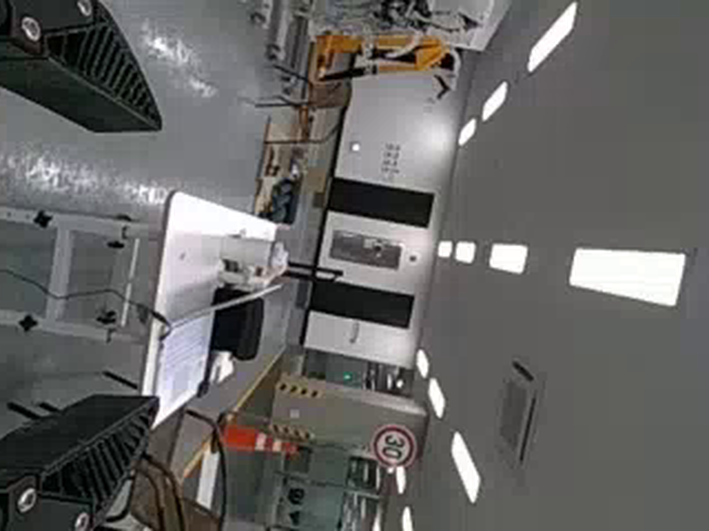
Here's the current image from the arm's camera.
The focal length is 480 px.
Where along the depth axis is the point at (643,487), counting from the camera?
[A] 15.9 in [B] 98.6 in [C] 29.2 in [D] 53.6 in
B
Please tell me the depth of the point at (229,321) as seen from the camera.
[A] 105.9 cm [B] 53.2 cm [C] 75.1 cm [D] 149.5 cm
D
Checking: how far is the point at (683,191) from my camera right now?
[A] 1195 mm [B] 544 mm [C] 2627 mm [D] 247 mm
C
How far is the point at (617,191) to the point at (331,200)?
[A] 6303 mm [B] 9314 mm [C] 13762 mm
A
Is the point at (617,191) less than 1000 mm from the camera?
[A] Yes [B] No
B
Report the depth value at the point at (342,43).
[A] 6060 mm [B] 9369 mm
A
